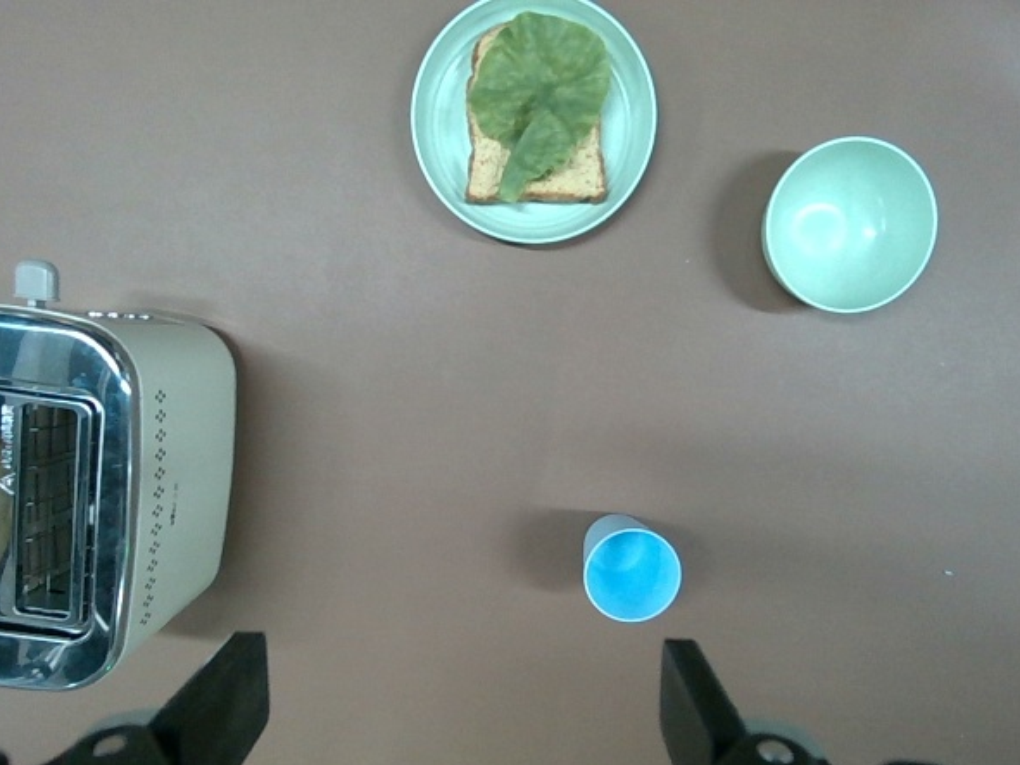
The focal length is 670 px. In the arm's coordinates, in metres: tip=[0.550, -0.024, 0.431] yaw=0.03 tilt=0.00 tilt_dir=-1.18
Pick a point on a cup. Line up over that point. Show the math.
Cup: at (630, 565)
Where the gripper would land: (496, 447)
Gap right in the image ≈ 0.117 m
Gap up in the image ≈ -0.106 m
Image right, in the arm's axes = (cos(yaw), sin(yaw)) = (cos(0.03), sin(0.03)) = (1.000, 0.030)
Image up, in the arm's axes = (-sin(yaw), cos(yaw)) = (-0.030, 1.000)
Move = gap right * image right + gap up * image up = 0.117 * (1.000, 0.030) + (-0.106) * (-0.030, 1.000) = (0.120, -0.102) m
New position = tip + move = (0.550, -0.024) + (0.120, -0.102) = (0.670, -0.126) m
Length of the move = sqrt(0.120^2 + (-0.102)^2) = 0.157 m
Lined up already (within 0.02 m)? 0.157 >= 0.02, so no
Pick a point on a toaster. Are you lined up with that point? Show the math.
Toaster: at (94, 415)
Where the gripper would land: (496, 447)
Gap right in the image ≈ -0.246 m
Gap up in the image ≈ 0.049 m
Image right, in the arm's axes = (cos(yaw), sin(yaw)) = (cos(0.03), sin(0.03)) = (1.000, 0.030)
Image up, in the arm's axes = (-sin(yaw), cos(yaw)) = (-0.030, 1.000)
Move = gap right * image right + gap up * image up = -0.246 * (1.000, 0.030) + 0.049 * (-0.030, 1.000) = (-0.247, 0.042) m
New position = tip + move = (0.550, -0.024) + (-0.247, 0.042) = (0.303, 0.018) m
Length of the move = sqrt((-0.247)^2 + 0.042^2) = 0.251 m
Lined up (within 0.02 m)? 0.251 >= 0.02, so no
